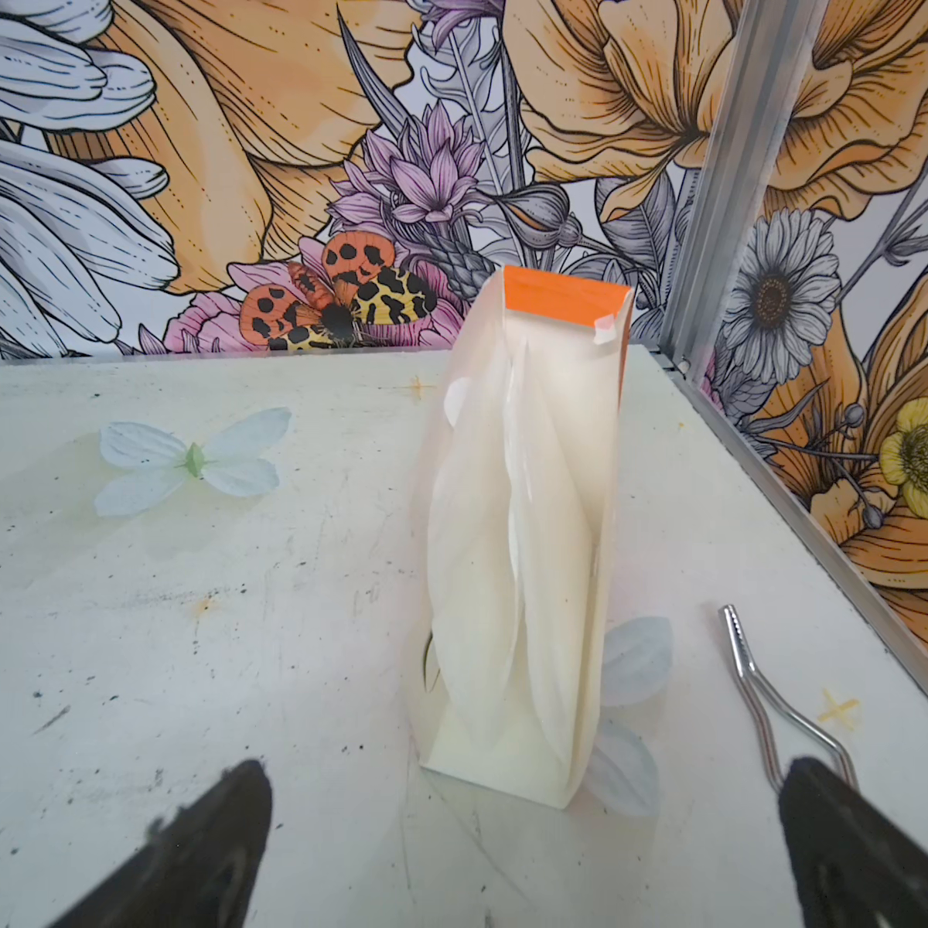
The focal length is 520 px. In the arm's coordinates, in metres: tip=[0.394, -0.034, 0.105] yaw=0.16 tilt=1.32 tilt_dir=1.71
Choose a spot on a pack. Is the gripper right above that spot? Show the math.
Pack: at (524, 547)
Going straight down, the gripper lands: below the picture
Error right in the picture ≈ 0.003 m
Error up in the picture ≈ 0.074 m
Picture right, in the arm's axes = (cos(yaw), sin(yaw)) = (cos(0.16), sin(0.16)) = (0.987, 0.159)
Picture up, in the arm's axes = (-sin(yaw), cos(yaw)) = (-0.159, 0.987)
Move = error right × picture right + error up × picture up = 0.003 × (0.987, 0.159) + 0.074 × (-0.159, 0.987) = (-0.009, 0.074) m
New position = tip + move = (0.394, -0.034) + (-0.009, 0.074) = (0.385, 0.040) m
Length of the move = √((-0.009)² + 0.074²) = 0.075 m
Lined up (within 0.02 m)? 0.075 ≥ 0.02, so no
